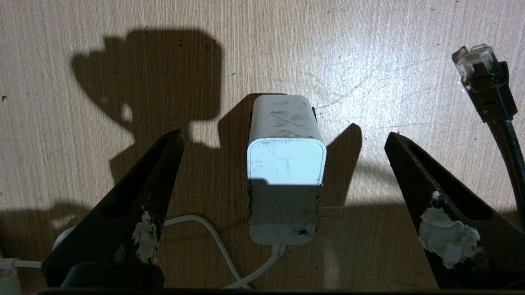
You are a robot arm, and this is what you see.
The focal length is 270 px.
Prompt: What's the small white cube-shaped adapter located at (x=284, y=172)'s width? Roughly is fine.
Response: 3 centimetres

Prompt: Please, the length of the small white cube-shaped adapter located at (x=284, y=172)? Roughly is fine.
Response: 6 centimetres

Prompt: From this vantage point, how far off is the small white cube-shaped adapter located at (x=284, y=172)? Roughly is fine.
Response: 9 centimetres

